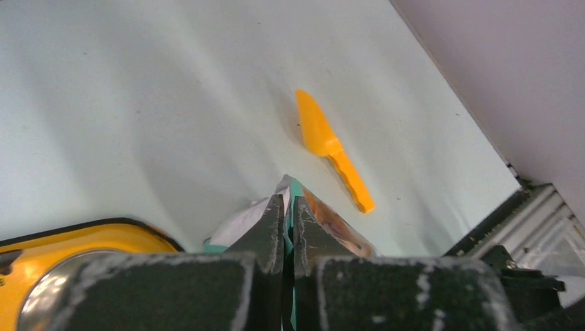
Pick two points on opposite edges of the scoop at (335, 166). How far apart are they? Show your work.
Actual size: about 21.6 cm
Edge pixels: (296, 100), (363, 212)
Size in the image = sqrt((363 - 296)^2 + (212 - 100)^2) = 131 px
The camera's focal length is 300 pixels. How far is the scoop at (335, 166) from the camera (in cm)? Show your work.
Depth = focal length * actual size / size in the image = 300 * 21.6 / 131 = 49.5 cm
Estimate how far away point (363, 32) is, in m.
0.620
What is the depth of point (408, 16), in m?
0.727
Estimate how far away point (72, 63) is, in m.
0.448
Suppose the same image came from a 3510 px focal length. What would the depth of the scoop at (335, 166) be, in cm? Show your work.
Depth = focal length * actual size / size in the image = 3510 * 21.6 / 131 = 578.7 cm
